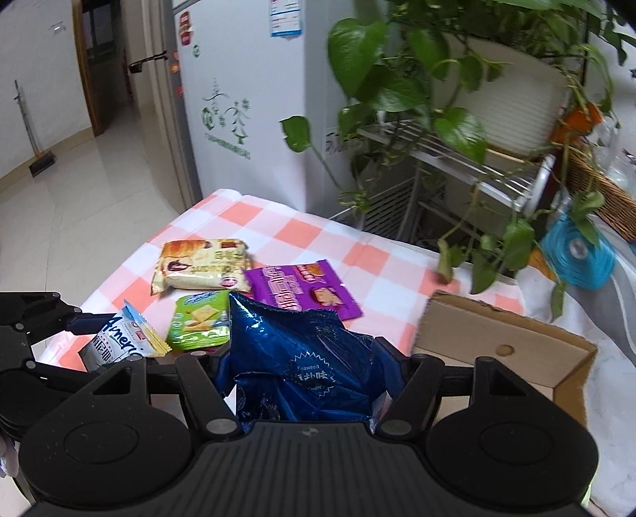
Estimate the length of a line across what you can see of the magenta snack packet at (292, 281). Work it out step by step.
Actual size ≈ 11.7 cm
Edge pixels: (244, 272), (349, 293)
Size in the image = √((349 - 244)² + (293 - 272)²) = 107 px
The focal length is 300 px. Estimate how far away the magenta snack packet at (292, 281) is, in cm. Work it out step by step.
Distance = focal length · actual size / size in the image = 300 · 11.7 / 107 = 32.8 cm
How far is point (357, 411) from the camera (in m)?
0.10
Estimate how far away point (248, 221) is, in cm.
45.2
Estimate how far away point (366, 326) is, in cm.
31.1
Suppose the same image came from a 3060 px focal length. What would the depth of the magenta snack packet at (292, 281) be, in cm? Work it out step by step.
Distance = focal length · actual size / size in the image = 3060 · 11.7 / 107 = 334.6 cm
